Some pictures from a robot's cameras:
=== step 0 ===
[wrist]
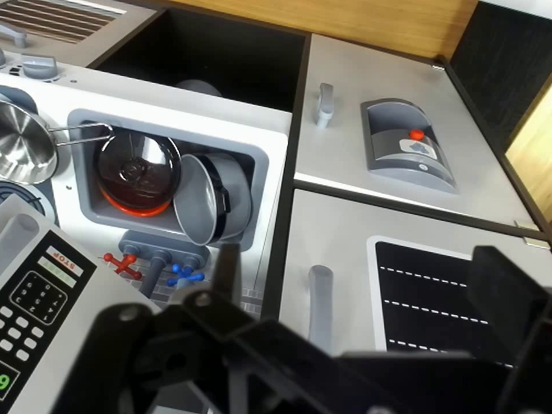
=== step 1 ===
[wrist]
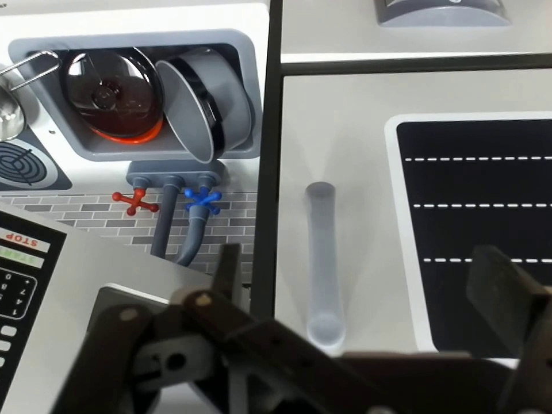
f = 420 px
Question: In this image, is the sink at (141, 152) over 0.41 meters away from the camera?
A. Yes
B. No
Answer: A

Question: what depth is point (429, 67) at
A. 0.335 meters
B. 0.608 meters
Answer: A

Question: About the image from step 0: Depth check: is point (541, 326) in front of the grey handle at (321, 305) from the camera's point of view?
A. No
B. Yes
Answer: B

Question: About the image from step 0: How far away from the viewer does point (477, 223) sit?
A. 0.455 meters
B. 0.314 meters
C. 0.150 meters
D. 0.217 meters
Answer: A

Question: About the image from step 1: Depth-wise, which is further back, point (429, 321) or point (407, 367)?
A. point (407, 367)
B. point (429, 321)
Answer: B

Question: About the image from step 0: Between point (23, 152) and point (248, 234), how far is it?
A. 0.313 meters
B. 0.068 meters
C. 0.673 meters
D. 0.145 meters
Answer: A

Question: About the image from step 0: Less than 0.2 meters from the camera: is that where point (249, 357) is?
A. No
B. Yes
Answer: B

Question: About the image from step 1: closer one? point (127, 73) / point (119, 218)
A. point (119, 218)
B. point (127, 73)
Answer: B

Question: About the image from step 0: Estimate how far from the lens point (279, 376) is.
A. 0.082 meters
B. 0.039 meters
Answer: A

